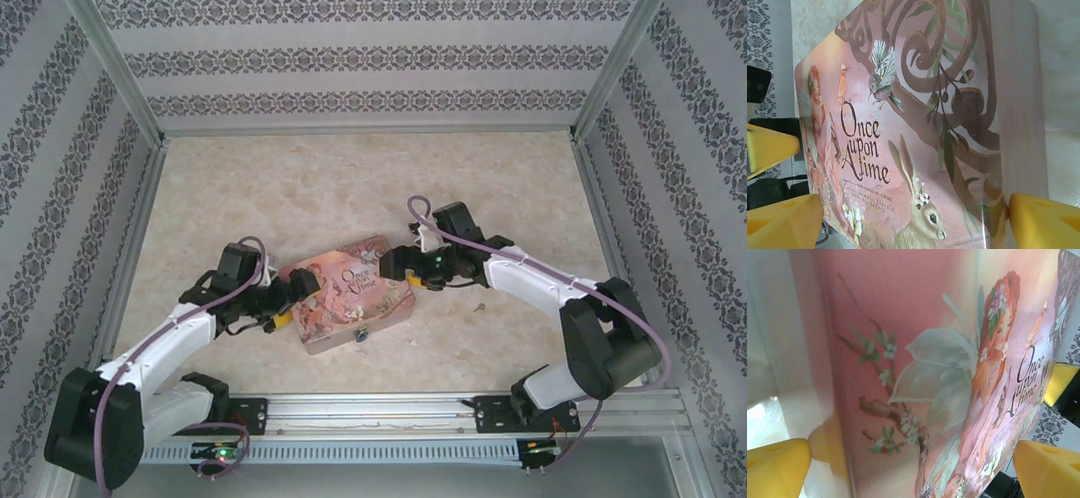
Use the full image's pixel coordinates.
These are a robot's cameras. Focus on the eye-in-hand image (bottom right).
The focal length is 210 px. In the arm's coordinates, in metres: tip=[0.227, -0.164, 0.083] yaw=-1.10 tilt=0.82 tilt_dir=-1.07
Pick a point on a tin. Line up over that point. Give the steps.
Tin: pixel (918, 368)
Going straight down, the gripper lands at: (911, 449)
Error right in the image ~ -0.002 m
Error up in the image ~ 0.043 m
Image right, in the arm's axes = (cos(yaw), sin(yaw)) = (cos(-1.10), sin(-1.10)) = (0.454, -0.891)
Image up, in the arm's axes = (-sin(yaw), cos(yaw)) = (0.891, 0.454)
Move = error right * image right + error up * image up = -0.002 * (0.454, -0.891) + 0.043 * (0.891, 0.454) = (0.037, 0.021) m
New position = tip + move = (0.227, -0.164) + (0.037, 0.021) = (0.264, -0.143) m
Distance to move = sqrt(0.037**2 + 0.021**2) = 0.043 m
Lined up before moving (within 0.02 m)? 0.043 >= 0.02, so no
